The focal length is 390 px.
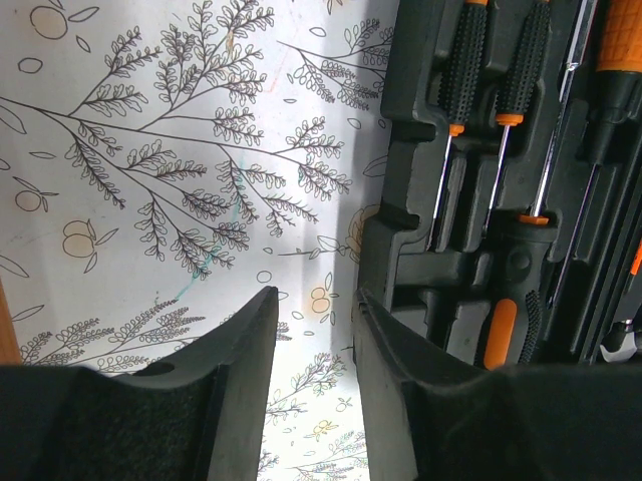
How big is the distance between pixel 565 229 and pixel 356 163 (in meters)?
0.116

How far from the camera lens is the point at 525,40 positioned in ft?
0.491

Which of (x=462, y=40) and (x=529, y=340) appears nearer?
(x=462, y=40)

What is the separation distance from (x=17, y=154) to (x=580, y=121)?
22.3 cm

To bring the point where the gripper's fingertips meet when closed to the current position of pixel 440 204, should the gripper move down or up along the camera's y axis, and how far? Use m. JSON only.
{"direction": "up", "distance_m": 0.035}

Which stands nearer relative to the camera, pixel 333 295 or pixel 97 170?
pixel 97 170

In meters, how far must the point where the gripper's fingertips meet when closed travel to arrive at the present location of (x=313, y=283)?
0.028

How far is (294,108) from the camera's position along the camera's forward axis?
15.0cm

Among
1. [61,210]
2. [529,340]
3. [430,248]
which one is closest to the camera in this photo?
[61,210]

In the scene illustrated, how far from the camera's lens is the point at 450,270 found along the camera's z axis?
0.191m

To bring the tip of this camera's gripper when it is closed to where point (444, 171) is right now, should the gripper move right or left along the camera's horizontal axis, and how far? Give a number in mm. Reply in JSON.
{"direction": "right", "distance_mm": 53}

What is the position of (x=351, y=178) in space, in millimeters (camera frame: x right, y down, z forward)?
(13, -29, 168)

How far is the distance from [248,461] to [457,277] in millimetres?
137

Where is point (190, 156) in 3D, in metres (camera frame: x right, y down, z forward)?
(-0.048, -0.032, 0.141)

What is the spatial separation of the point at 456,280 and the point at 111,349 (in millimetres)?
157

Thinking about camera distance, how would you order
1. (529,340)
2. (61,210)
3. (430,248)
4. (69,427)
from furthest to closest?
(529,340) → (430,248) → (61,210) → (69,427)

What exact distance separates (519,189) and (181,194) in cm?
14.4

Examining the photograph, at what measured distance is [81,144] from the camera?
0.127 m

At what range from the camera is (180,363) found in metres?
0.077

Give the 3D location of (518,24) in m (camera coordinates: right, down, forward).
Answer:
(0.075, -0.085, 0.148)

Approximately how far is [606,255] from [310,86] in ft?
0.599

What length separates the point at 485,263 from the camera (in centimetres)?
19.2

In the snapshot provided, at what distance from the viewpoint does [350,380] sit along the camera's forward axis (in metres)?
0.203

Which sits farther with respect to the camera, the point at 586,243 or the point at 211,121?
the point at 586,243

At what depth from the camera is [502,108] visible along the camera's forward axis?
160 mm

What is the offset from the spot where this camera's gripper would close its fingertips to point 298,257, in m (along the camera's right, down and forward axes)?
(-0.007, -0.013, 0.021)

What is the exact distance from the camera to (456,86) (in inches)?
5.69
